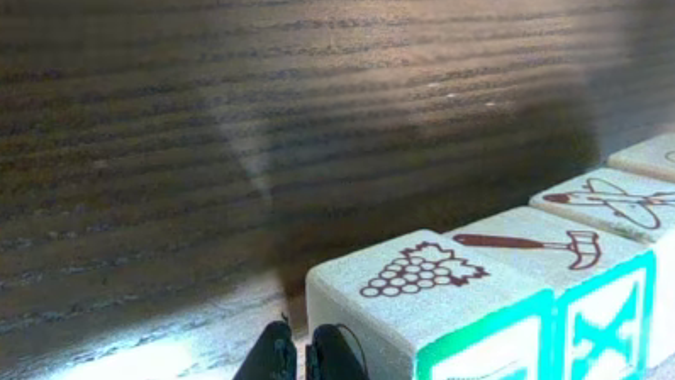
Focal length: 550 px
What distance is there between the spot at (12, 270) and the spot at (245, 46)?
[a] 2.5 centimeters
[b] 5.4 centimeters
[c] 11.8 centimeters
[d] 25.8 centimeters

b

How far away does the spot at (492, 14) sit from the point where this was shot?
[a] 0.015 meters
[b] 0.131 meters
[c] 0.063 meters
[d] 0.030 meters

b

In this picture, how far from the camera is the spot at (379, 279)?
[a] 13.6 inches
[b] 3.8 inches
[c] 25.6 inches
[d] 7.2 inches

b

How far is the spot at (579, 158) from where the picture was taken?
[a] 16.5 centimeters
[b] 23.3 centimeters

a

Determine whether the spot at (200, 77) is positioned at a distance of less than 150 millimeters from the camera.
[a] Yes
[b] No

a

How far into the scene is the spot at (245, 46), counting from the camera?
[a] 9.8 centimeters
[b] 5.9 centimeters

a

